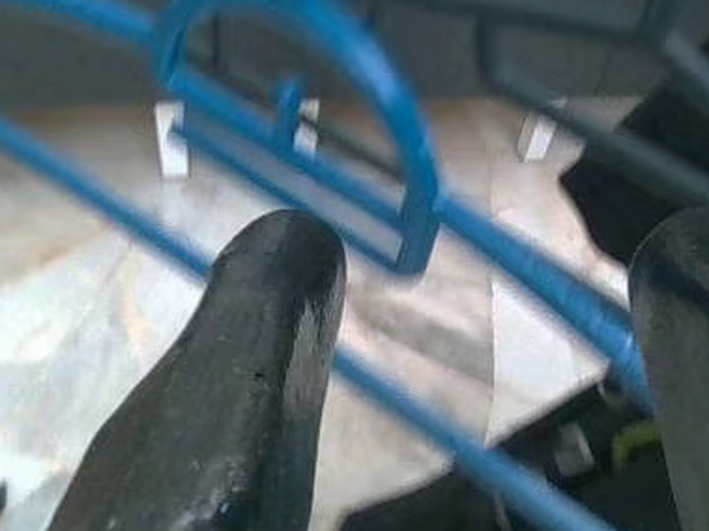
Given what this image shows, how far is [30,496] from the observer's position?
78.7 centimetres

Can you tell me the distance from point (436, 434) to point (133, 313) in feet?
2.572

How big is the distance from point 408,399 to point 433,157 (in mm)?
80

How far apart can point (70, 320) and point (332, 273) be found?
87.9cm

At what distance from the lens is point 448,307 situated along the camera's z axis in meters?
0.974

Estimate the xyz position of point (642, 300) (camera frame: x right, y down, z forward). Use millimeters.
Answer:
(39, 5, 98)

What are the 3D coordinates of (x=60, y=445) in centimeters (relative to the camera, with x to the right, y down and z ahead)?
(-30.6, 18.8, 82.1)

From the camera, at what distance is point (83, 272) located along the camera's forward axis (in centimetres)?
95.3

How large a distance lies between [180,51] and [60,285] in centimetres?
82.8

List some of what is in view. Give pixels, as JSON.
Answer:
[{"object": "blue hanger", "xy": [332, 55]}]

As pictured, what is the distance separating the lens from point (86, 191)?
0.235 meters

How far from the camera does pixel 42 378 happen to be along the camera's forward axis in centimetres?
86.6

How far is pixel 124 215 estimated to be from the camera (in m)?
0.232

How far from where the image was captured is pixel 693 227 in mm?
88

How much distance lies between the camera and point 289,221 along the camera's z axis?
100 mm
